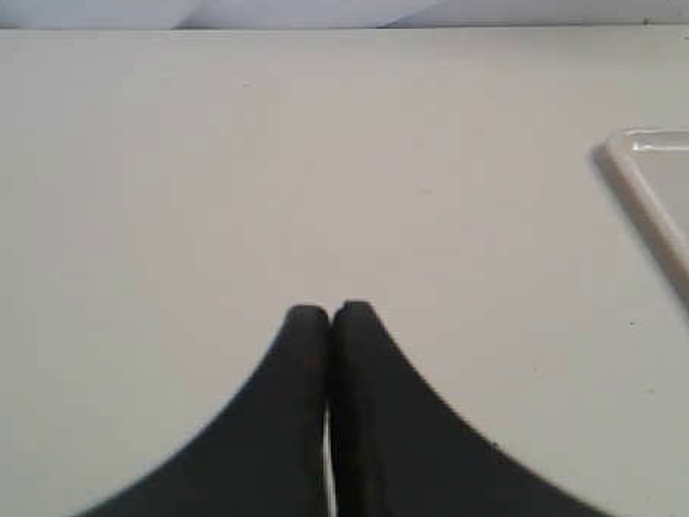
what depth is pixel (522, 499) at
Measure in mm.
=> 68 millimeters
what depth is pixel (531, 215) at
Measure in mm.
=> 430 millimeters
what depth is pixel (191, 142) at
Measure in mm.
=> 476 millimeters
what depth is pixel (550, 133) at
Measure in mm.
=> 501 millimeters
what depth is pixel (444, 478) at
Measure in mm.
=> 72 millimeters
